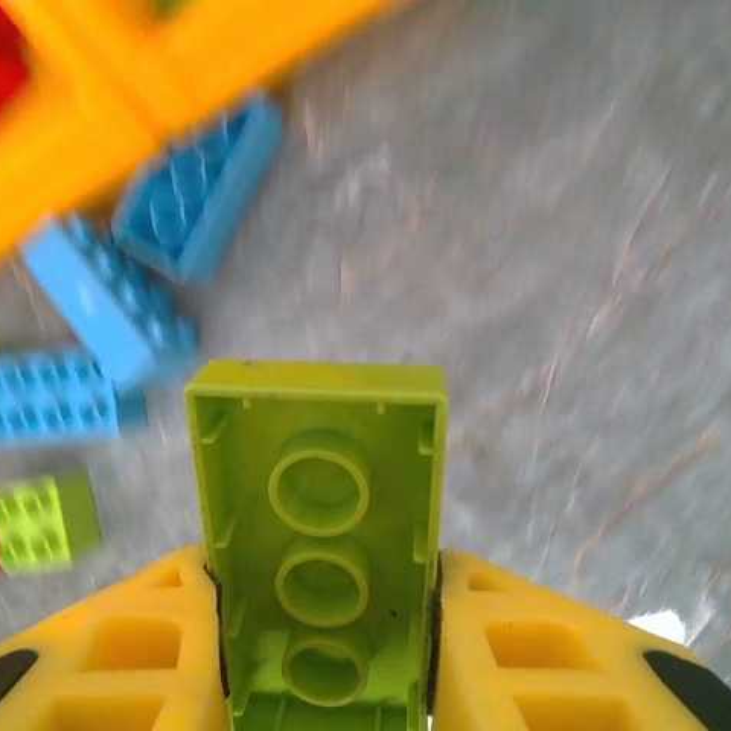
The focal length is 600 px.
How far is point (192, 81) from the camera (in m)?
0.184
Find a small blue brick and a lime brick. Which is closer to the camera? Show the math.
Small blue brick: pixel (183, 209), depth ≈ 20.3 cm
Lime brick: pixel (44, 517), depth ≈ 22.3 cm
Depths: 20.3 < 22.3
Answer: small blue brick
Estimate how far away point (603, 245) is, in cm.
18.9
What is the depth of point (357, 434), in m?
0.080
